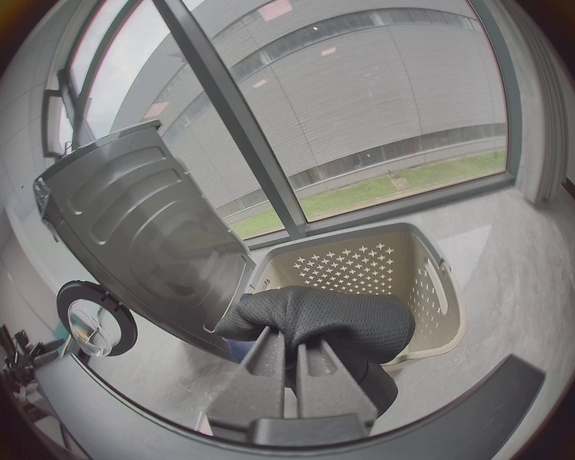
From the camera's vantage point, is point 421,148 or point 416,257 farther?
point 421,148

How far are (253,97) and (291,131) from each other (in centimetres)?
24.1

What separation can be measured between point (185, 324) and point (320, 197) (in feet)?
2.68

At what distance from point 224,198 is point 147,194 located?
0.66 metres

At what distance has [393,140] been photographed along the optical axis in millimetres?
597

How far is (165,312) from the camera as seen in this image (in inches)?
11.69

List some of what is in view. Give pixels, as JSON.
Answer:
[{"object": "black cloth", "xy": [322, 314]}]

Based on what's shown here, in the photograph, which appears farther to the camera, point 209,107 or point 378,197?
point 378,197

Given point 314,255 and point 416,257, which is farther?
point 314,255

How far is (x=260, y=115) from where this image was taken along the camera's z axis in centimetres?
63.9

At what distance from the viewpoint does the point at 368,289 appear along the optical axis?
1.435 ft

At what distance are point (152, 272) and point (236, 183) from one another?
2.232ft

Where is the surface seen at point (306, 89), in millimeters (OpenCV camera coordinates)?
(79, -595, 537)

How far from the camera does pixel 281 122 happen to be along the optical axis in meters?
0.65

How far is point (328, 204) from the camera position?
884 mm

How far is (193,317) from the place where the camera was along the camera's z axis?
0.36 m

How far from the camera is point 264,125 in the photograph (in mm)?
667

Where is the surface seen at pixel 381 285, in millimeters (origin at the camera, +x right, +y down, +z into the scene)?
(273, 162, 409)
